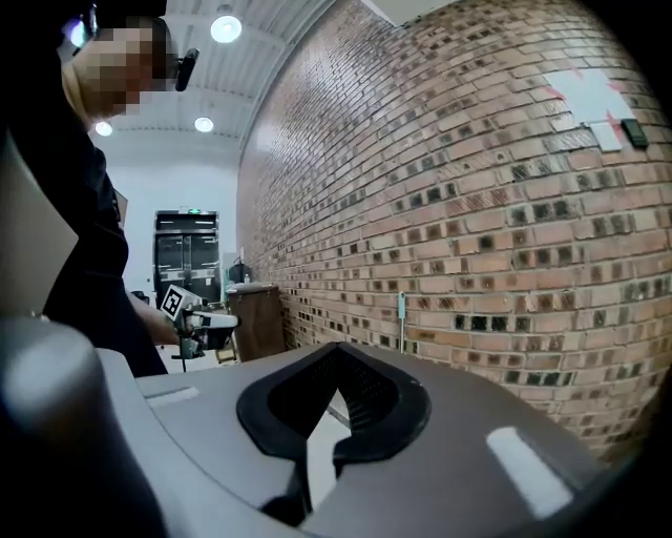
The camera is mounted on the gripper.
Query: what is distance of the point at (383, 120) to the camera
Use mm. A rough figure will do. Answer in JSON.
Result: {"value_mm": 558}
Query: what is distance of the point at (420, 307) to the camera
Use mm. A rough figure will do. Answer in JSON.
Result: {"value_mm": 525}
Query: what is distance of the point at (382, 299) to the camera
Use mm. A rough figure will do. Answer in JSON.
Result: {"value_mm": 651}
Query: what is distance of the point at (312, 297) to the camera
Use mm. A rough figure will do. Answer in JSON.
Result: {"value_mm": 1079}
Query: what is distance of the point at (273, 342) to the camera
Use mm. A rough figure will do. Answer in JSON.
Result: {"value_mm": 1214}
Query: what is distance of the point at (204, 282) to the camera
Use mm. A rough figure will do. Answer in JSON.
Result: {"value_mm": 3809}
